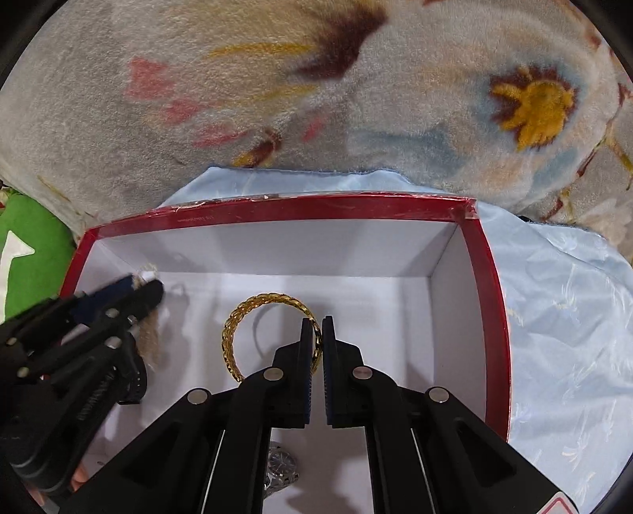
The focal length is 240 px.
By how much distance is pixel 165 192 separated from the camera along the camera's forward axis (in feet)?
0.671

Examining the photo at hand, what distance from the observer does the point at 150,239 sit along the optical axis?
0.167m

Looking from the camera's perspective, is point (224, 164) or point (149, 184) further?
point (149, 184)

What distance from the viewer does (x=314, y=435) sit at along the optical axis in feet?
0.454

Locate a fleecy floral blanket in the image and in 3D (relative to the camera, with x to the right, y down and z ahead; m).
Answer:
[277, 99], at (-0.023, -0.095, 0.116)

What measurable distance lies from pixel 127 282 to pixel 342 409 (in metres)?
0.152

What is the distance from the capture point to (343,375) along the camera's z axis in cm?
8.1

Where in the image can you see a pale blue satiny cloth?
(562, 335)

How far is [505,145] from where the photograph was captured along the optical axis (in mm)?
111

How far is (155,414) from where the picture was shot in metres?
0.156

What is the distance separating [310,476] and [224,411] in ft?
0.382

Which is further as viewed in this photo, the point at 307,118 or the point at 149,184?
the point at 149,184

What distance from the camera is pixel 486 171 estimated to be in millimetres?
137

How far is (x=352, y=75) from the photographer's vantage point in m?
0.099

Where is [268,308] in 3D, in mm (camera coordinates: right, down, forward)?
(-39, 34, 188)

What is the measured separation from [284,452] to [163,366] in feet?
0.431

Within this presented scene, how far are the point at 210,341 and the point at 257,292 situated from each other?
0.058 meters

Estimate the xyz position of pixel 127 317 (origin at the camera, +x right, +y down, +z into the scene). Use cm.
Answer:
(-10.2, 2.8, 10.0)

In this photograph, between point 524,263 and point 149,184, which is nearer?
point 524,263
